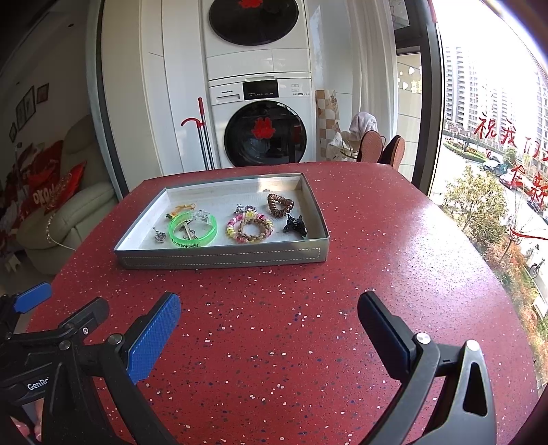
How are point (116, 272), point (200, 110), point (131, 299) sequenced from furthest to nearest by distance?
point (200, 110)
point (116, 272)
point (131, 299)

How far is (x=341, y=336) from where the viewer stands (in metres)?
0.168

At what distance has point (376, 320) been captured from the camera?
0.079 metres

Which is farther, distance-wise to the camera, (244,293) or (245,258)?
(245,258)

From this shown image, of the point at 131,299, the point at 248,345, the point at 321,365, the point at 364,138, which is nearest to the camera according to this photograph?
the point at 321,365

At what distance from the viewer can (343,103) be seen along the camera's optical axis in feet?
3.639

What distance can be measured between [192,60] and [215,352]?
1.375 m

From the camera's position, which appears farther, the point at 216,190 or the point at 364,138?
the point at 364,138

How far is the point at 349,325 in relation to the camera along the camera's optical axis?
0.176 meters

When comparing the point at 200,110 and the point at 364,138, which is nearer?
the point at 364,138

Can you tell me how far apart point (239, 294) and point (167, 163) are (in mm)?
1084

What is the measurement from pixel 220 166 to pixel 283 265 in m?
1.164

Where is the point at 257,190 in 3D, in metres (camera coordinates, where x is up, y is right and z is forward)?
(0.085, -0.022, 0.409)

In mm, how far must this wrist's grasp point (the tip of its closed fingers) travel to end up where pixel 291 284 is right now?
101

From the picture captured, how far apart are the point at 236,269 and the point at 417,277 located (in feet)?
0.738

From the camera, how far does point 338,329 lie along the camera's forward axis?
6.89 inches

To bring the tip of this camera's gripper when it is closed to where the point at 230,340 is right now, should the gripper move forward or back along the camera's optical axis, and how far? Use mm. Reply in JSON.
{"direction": "forward", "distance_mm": 46}

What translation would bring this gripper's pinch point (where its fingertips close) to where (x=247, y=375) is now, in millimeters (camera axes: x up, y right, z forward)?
(-82, -18, 17)

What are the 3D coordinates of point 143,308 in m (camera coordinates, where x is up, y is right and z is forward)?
(-0.088, -0.146, 0.204)

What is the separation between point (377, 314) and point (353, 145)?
1039 millimetres

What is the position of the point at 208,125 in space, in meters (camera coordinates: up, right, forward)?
(0.647, -0.357, 1.102)

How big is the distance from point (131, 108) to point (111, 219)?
2.442 ft

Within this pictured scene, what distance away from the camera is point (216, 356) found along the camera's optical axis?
0.162m

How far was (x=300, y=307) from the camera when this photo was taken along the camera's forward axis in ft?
0.656

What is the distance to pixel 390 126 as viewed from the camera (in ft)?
2.829

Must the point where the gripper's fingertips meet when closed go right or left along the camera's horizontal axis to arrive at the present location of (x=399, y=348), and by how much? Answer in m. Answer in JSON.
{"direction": "right", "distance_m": 0.047}

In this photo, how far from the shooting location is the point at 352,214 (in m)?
0.326
